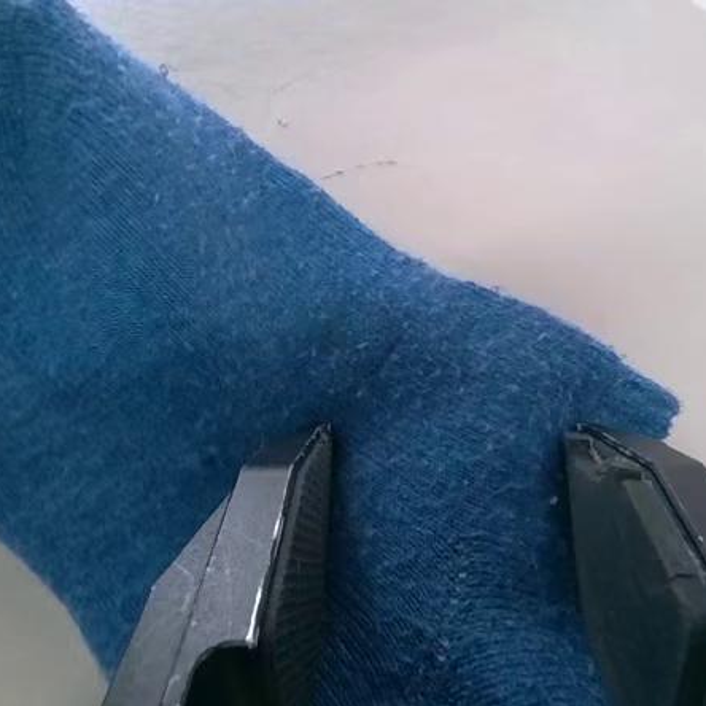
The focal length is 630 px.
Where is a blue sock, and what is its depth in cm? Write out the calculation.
Pixel: (131, 302)
Edge pixels: (90, 643), (357, 221)
Span in the image = √((357 - 90)² + (643 - 221)²) = 499 px
True span ≈ 7.6 cm
Depth = focal length × true span / span in the image = 630 × 7.6 / 499 = 9.6 cm
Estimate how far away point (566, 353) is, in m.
0.098
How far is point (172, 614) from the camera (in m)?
0.061
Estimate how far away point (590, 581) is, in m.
0.081
